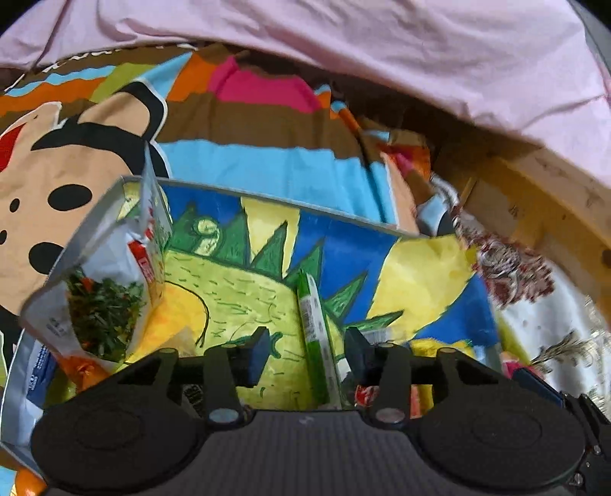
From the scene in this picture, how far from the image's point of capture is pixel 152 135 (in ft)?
0.79

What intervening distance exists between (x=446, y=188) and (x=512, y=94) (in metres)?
0.22

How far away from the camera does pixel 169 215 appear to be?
8.80 inches

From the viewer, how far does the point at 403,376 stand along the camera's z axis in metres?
0.08

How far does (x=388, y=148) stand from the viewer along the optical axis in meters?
0.41

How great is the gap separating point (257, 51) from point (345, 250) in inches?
12.31

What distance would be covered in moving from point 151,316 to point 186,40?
1.243 feet

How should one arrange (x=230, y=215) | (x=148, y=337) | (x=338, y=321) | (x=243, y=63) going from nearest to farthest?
(x=148, y=337) → (x=338, y=321) → (x=230, y=215) → (x=243, y=63)

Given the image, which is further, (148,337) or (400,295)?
(400,295)

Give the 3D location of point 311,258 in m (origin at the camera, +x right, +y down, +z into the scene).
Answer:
(0.004, -0.006, 0.246)

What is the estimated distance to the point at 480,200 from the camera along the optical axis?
1.504ft

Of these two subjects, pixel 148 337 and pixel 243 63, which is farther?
pixel 243 63

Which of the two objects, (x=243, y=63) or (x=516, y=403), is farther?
(x=243, y=63)

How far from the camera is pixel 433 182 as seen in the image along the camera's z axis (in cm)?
44.2

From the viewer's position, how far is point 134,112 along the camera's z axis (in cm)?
22.9

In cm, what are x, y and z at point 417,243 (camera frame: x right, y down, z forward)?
(10.9, -2.1, 26.5)

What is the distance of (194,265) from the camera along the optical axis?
0.21 meters

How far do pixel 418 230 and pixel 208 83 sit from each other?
304 millimetres

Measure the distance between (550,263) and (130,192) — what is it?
469mm

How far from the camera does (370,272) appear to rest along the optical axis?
255 millimetres

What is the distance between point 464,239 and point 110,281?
381 mm

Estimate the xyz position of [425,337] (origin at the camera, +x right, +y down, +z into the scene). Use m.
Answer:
(0.103, 0.063, 0.226)

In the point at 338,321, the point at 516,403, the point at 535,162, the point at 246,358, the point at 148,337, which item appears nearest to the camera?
the point at 516,403
